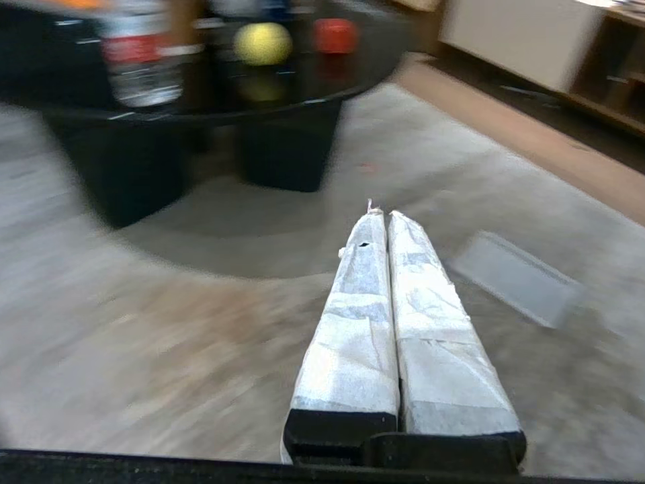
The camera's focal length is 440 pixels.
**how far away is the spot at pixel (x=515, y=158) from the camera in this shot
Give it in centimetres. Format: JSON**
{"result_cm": 144.0}

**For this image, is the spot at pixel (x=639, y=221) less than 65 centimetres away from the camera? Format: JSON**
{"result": false}

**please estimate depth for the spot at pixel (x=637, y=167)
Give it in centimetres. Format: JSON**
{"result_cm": 147.1}

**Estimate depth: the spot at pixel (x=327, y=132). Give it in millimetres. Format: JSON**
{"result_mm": 1061}

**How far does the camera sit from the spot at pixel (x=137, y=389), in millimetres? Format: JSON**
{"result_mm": 771}

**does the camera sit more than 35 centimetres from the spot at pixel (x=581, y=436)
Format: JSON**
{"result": true}

